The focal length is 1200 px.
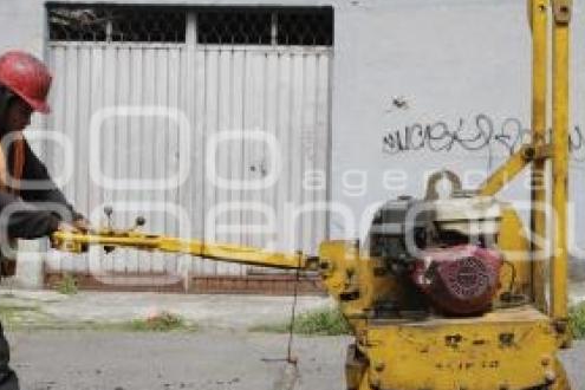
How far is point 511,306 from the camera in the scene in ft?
16.4

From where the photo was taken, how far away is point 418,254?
15.7ft

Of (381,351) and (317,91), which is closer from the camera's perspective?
(381,351)

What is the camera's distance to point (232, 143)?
11.4m

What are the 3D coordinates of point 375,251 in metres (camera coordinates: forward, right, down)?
(5.02, 0.35, 0.24)

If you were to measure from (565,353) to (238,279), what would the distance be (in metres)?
3.82

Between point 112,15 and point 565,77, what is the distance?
742 centimetres

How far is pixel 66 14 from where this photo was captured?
38.0 ft

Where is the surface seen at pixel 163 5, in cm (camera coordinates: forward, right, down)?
(1133, -121, -178)

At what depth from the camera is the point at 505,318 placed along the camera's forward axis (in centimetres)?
472

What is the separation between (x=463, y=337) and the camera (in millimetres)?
4641

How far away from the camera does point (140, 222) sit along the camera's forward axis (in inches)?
218

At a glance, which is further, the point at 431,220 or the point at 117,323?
the point at 117,323

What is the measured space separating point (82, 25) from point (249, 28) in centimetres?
162

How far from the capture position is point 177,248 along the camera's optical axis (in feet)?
16.8

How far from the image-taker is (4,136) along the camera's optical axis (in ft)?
17.7

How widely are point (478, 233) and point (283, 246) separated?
6691 millimetres

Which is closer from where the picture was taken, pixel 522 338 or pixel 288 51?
pixel 522 338

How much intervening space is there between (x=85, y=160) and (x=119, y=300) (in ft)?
4.75

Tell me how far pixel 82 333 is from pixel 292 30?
3689mm

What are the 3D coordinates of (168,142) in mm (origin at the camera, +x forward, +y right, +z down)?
(11474, -1181, -501)
